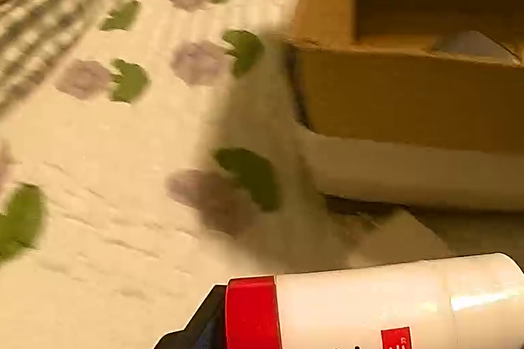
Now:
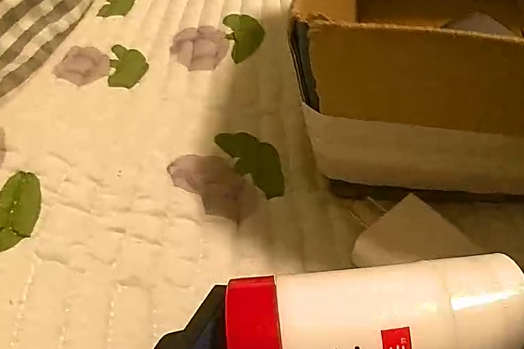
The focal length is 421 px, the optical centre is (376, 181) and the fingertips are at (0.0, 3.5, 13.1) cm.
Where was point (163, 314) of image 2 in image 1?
[160, 324]
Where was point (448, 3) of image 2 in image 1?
[446, 18]
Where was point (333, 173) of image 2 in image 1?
[328, 189]
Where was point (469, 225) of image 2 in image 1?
[460, 240]
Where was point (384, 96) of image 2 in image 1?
[377, 116]
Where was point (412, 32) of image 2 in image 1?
[403, 55]
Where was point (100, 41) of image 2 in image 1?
[102, 56]
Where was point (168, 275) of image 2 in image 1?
[165, 286]
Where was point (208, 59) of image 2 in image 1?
[207, 74]
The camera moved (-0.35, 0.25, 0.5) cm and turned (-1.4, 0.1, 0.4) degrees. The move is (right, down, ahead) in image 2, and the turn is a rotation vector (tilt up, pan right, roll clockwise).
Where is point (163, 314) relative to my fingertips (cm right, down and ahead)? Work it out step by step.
In image 1: (160, 324)
Lens distortion: too large to triangulate
Depth by eye ≈ 12.2 cm
Right of the camera ≈ -7.1 cm
Down from the camera ≈ 4.4 cm
From the fingertips = (right, down, depth) − fingertips = (-7.1, 4.4, 12.2) − (0.0, 3.5, 13.1) = (-7.1, 0.9, -0.9) cm
Would the fingertips close on that exact spot? no
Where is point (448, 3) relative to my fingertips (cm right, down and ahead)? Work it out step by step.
In image 1: (446, 18)
Lens distortion: too large to triangulate
Depth by eye ≈ 29.3 cm
Right of the camera ≈ 5.4 cm
Down from the camera ≈ -13.4 cm
From the fingertips = (right, down, depth) − fingertips = (5.4, -13.4, 29.3) − (0.0, 3.5, 13.1) = (5.4, -16.9, 16.2) cm
Would the fingertips close on that exact spot? no
